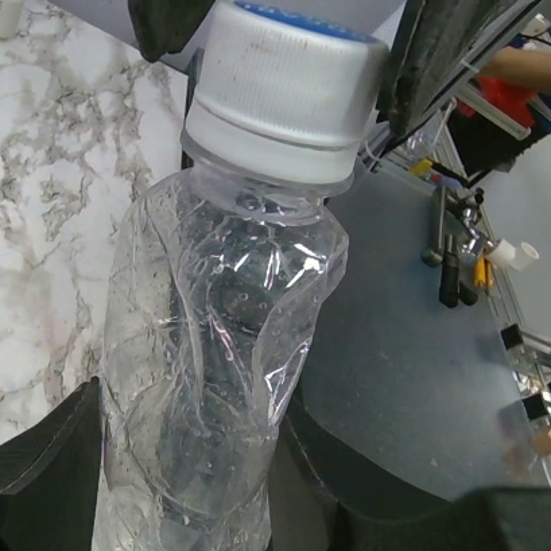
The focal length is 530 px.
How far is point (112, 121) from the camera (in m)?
0.555
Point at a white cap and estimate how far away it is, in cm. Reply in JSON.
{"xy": [287, 88], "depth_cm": 7.8}
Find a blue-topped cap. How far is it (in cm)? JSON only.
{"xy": [317, 26], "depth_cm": 8.0}
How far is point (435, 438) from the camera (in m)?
0.576
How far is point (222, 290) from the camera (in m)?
0.100
